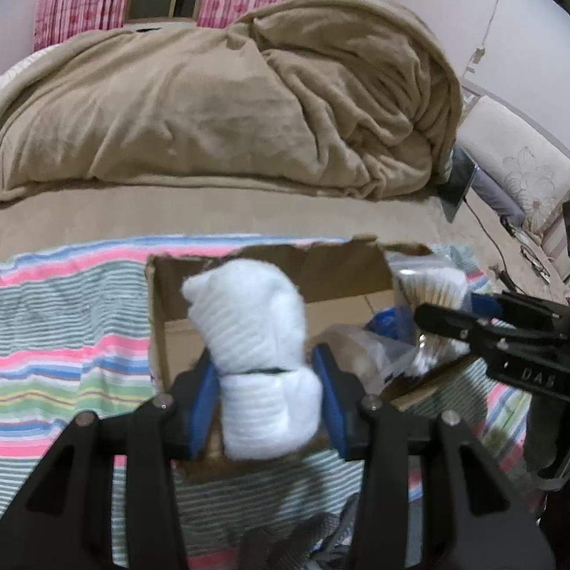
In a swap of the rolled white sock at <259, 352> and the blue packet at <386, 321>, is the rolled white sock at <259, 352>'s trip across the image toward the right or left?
right

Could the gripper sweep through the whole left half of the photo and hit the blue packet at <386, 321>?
no

